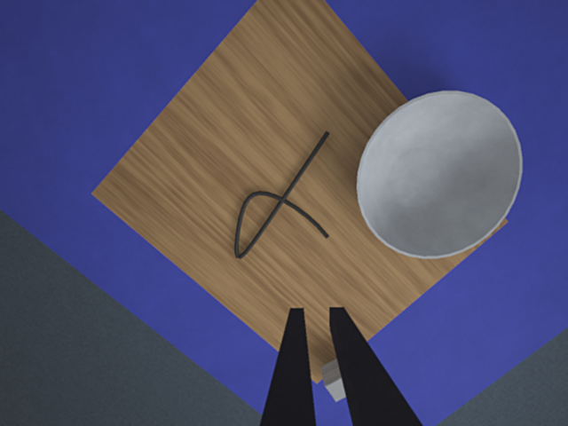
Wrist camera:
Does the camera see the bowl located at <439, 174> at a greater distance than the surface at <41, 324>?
Nope.
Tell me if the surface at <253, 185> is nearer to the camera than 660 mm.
Yep.
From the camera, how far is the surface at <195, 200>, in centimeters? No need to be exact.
It's about 32 cm away.
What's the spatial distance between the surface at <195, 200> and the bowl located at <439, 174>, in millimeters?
They're about 310 mm apart.
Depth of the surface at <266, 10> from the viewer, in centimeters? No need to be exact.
Maybe 28 cm.
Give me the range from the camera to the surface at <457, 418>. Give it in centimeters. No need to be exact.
About 132 cm from the camera.
